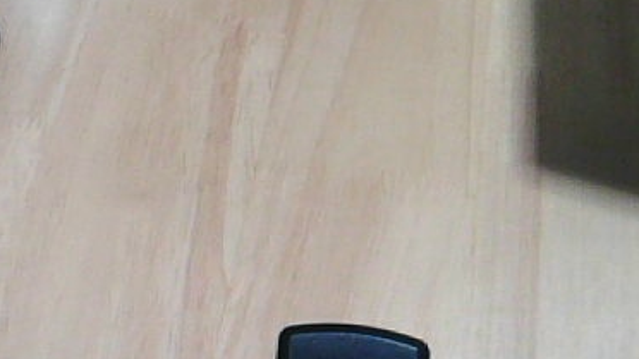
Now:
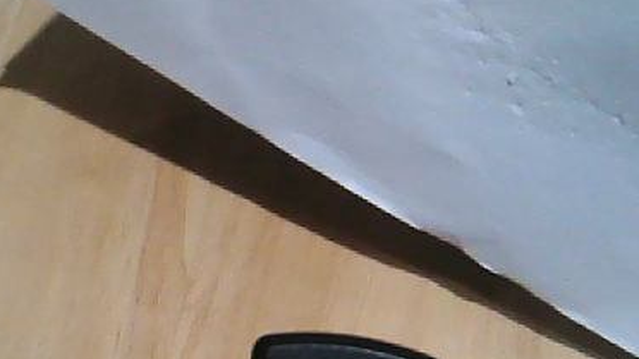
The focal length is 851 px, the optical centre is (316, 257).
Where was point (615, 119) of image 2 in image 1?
moved
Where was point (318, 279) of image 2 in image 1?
[340, 281]
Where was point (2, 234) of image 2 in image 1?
[69, 252]
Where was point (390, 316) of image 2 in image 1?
[404, 312]
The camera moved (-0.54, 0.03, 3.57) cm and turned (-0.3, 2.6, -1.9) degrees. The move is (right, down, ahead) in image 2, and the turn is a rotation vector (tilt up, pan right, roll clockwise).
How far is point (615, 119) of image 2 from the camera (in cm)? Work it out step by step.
In image 1: it moved, so can't triangulate
Estimated depth: about 19.8 cm
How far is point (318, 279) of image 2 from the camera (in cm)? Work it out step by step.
In image 1: (340, 281)
Lens distortion: small
With the camera's turn undone = (340, 281) rotated by (0.3, -2.6, 1.9) degrees = (301, 277)
Shift in x = 301 - 318 = -17 px
Pixels from centre = 301 - 316 = -15 px
Depth = (focal length * move right - pixels from centre * move ahead) / shift = (851 * (-0.54) - (-15) * 3.57) / (-17) = (-459.54 - (-53.55)) / (-17) = -405.99 / (-17) = 23.9 cm
